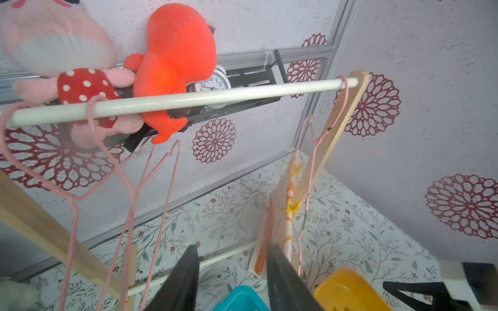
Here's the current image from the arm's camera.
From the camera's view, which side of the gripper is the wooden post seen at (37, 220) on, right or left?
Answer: left
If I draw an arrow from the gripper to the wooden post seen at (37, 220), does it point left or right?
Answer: left
